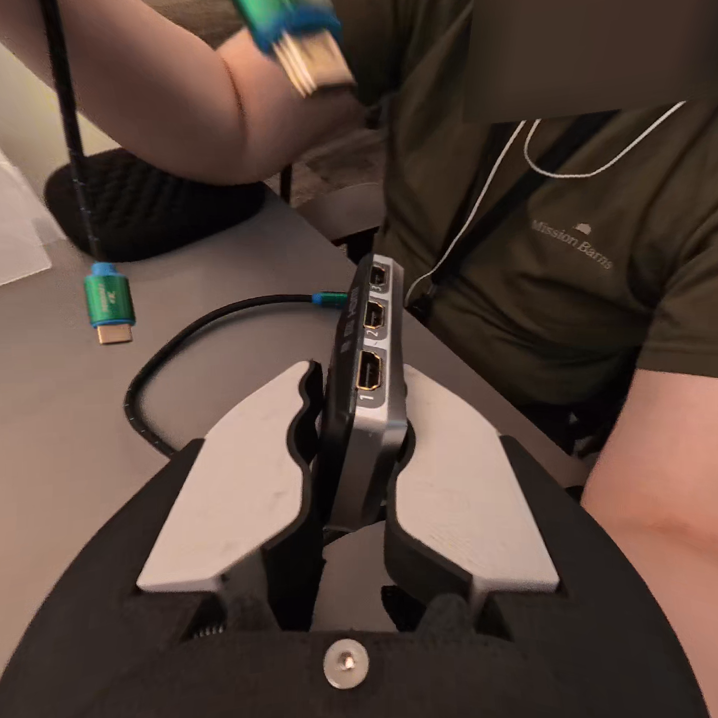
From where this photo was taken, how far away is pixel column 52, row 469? 24.5 centimeters.
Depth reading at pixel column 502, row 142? 33.5 centimeters.
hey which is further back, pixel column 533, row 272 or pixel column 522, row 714 Pixel column 533, row 272.
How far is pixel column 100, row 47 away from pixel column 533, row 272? 34.5 centimeters.
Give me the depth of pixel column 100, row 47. 25.9 centimeters.
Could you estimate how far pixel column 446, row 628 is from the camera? 5.3 centimeters.
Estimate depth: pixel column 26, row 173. 38.1 centimeters.
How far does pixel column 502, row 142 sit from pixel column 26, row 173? 43.1 centimeters.
